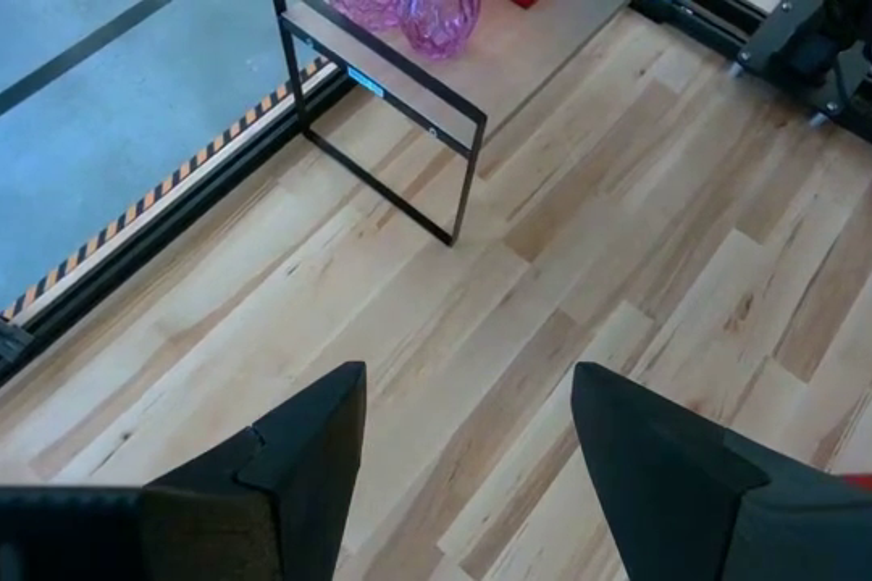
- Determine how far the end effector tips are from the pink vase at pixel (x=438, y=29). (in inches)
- approx. 13.6 inches
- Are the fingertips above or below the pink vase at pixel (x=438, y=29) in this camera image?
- below
